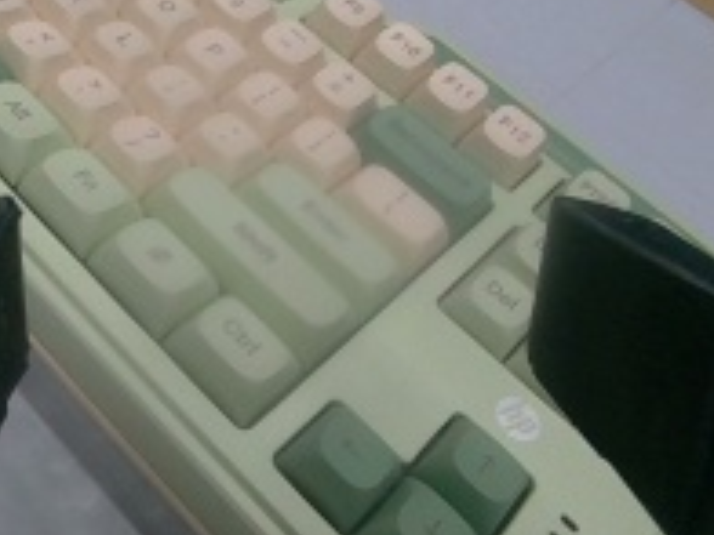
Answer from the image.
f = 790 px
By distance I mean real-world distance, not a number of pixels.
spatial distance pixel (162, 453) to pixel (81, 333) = 2.8 cm.
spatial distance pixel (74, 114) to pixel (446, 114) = 9.8 cm.
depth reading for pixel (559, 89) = 32.1 cm.
